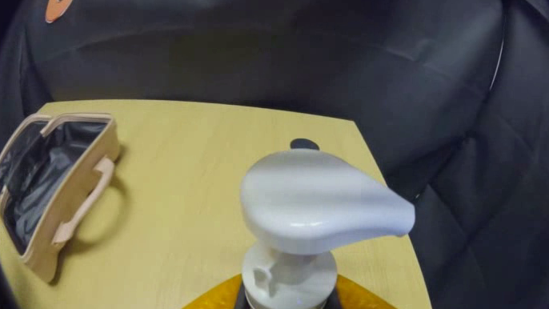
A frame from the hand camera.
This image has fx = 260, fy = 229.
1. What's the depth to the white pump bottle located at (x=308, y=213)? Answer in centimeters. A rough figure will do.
7 cm
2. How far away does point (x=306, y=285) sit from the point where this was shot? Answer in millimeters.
101 mm
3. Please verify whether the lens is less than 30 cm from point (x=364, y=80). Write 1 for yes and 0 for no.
0
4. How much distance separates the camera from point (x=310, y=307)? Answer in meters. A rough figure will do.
0.10 m
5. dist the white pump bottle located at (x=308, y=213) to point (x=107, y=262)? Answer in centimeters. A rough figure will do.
29 cm
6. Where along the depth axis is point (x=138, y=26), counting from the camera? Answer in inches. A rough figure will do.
20 in
